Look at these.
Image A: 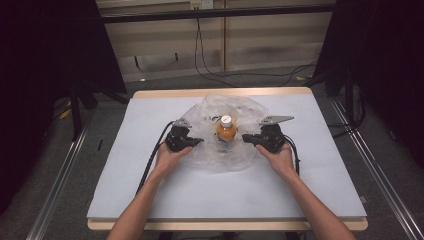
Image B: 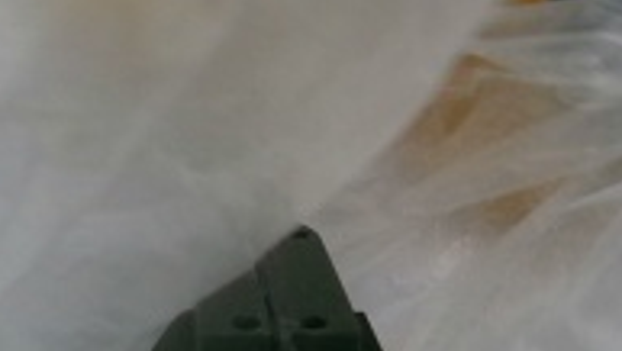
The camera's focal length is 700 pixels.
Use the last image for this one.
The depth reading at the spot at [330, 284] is 93 mm.
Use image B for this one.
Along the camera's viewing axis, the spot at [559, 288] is 178 mm out.
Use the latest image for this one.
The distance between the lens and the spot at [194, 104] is 161 mm.
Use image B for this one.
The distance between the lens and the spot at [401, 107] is 169 mm.
